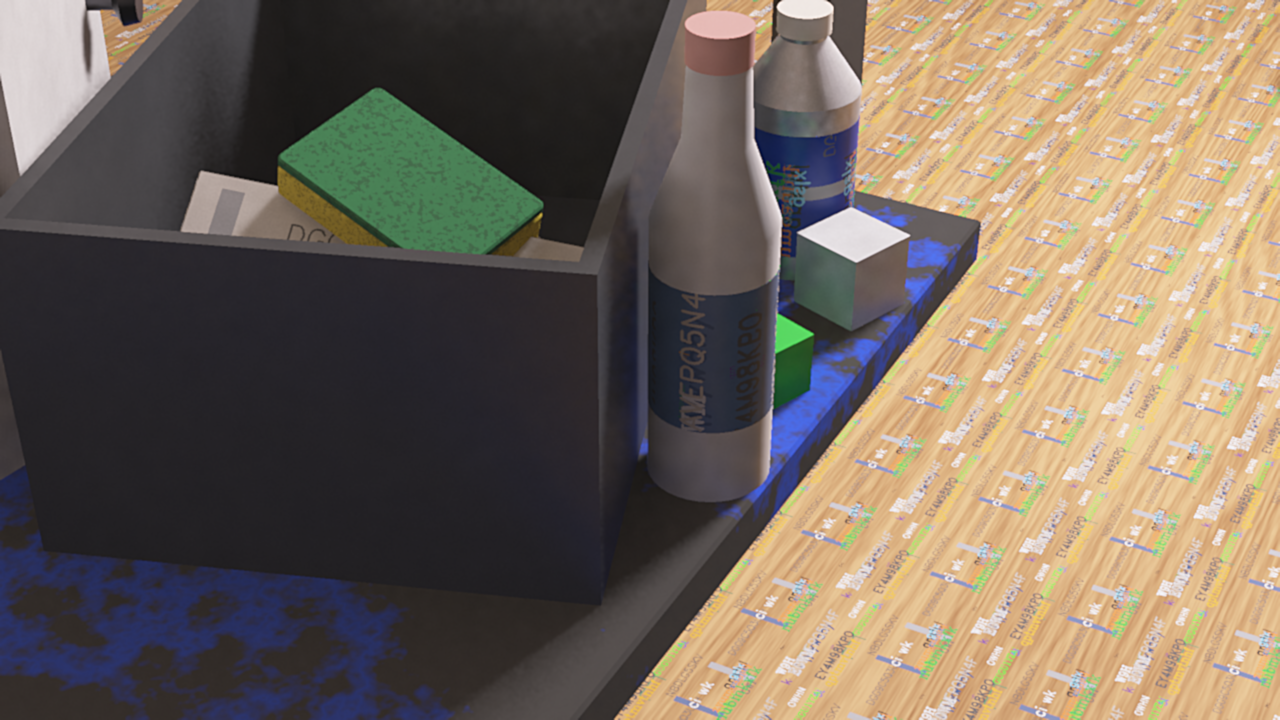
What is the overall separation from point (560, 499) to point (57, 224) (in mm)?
238

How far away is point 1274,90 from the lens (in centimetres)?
324.2

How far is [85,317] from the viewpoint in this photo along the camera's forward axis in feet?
2.606

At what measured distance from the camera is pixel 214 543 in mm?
852

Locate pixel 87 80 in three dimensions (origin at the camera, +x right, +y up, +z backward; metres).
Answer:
(-0.297, 0.150, -1.016)

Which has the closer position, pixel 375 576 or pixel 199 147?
pixel 375 576

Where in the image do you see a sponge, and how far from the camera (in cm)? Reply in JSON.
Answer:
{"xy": [404, 184], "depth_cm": 88.2}

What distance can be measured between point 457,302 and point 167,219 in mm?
266

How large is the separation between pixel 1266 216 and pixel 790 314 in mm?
2020

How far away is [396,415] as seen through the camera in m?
0.798

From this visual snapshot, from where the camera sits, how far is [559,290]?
2.470 feet

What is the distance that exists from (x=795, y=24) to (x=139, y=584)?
1.473 feet

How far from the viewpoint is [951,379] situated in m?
2.483

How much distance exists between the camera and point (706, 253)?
0.829 meters

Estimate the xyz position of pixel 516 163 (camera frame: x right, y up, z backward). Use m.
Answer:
(-0.075, 0.119, -1.148)

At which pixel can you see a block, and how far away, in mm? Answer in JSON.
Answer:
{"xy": [851, 268], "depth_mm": 1014}

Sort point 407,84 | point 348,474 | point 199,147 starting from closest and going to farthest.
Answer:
point 348,474
point 199,147
point 407,84

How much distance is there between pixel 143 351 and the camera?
80.0 centimetres

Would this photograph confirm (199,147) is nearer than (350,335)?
No
